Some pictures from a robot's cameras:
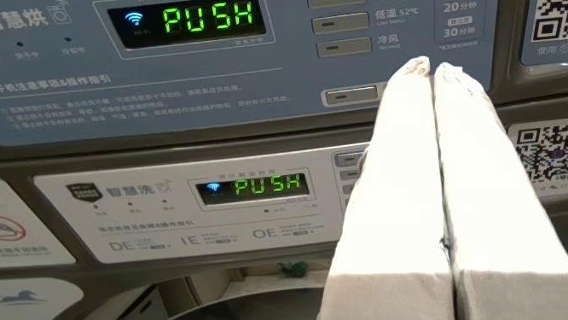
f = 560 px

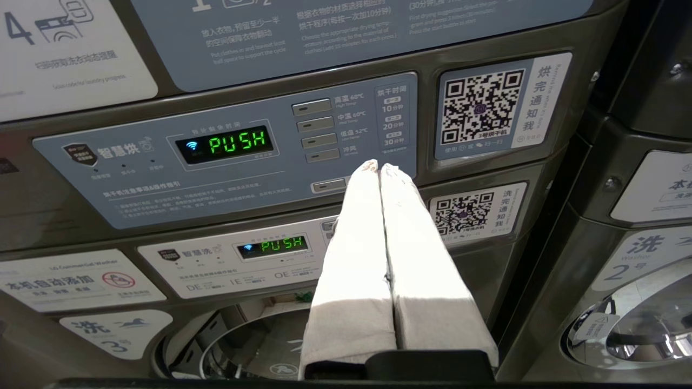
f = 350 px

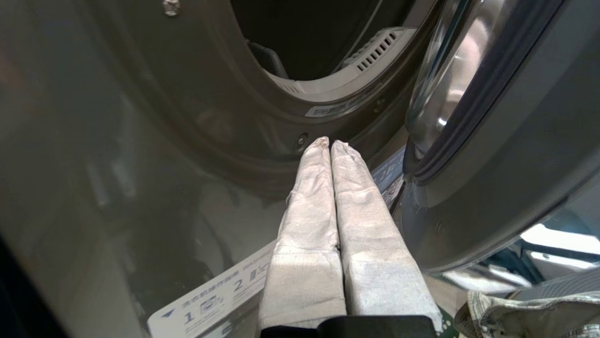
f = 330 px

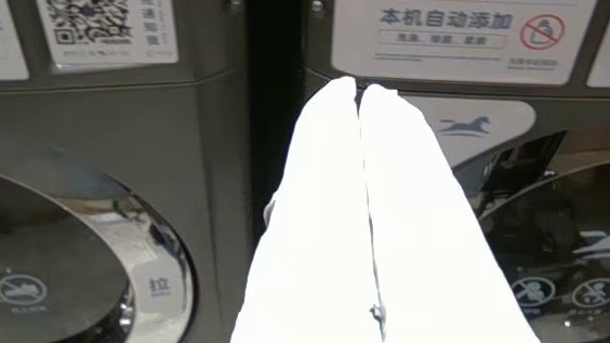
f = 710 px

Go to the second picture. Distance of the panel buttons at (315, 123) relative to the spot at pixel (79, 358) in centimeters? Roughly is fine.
~57 cm

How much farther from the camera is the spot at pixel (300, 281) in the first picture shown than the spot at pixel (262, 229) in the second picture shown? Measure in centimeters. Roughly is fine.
15 cm

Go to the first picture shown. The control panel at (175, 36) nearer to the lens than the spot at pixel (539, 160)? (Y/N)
Y

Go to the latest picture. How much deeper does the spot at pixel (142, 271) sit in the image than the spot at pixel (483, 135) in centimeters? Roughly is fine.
~14 cm

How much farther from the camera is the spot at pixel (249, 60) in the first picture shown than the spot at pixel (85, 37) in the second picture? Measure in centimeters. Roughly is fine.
8 cm

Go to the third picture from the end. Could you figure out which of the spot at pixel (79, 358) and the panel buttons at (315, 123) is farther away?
the spot at pixel (79, 358)

